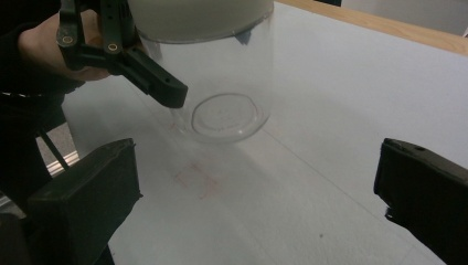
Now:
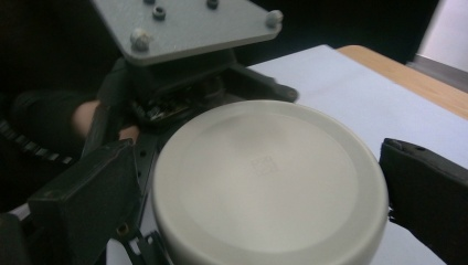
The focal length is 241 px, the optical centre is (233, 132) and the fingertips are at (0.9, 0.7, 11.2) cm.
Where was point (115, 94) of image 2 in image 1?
out of view
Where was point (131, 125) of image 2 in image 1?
[89, 8]
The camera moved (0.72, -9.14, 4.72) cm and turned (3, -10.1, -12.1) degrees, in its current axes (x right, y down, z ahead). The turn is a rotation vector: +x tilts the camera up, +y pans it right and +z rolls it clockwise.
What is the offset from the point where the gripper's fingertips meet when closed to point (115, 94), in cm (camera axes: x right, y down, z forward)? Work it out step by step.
In image 1: out of view, so can't triangulate
Depth ≈ 13.2 cm
Right of the camera = (x - centre x) · depth / focal length = (115 - 233) · 13.2 / 241 = -6.5 cm
Down from the camera = (y - centre y) · depth / focal length = (94 - 132) · 13.2 / 241 = -2.1 cm
Offset = (right, down, depth) - fingertips = (-6.5, -2.1, 13.2) - (0.9, 0.7, 11.2) = (-7.4, -2.8, 2.0) cm
Would the fingertips close on that exact spot? no
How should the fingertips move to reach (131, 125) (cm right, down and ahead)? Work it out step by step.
In image 1: (89, 8)
Lens distortion: small
Without the rotation = (89, 8) rotated by (-3, 10.1, 12.1) degrees = (168, 11)
Disparity in y = 11 - 125 = -114 px
Pixels from centre = 11 - 132 = -121 px
Depth = (focal length · move down - pixels from centre · move ahead) / disparity = (241 · (-9.14) - (-121) · 4.72) / (-114) = (-2202.74 - (-571.12)) / (-114) = -1631.62 / (-114) = 14.3 cm
Right of the camera = (x - centre x) · depth / focal length = (131 - 233) · 14.3 / 241 = -6.1 cm
Down from the camera = (y - centre y) · depth / focal length = (125 - 132) · 14.3 / 241 = -0.4 cm
Offset = (right, down, depth) - fingertips = (-6.1, -0.4, 14.3) - (0.9, 0.7, 11.2) = (-7.0, -1.1, 3.1) cm
Would the fingertips close on that exact spot? no
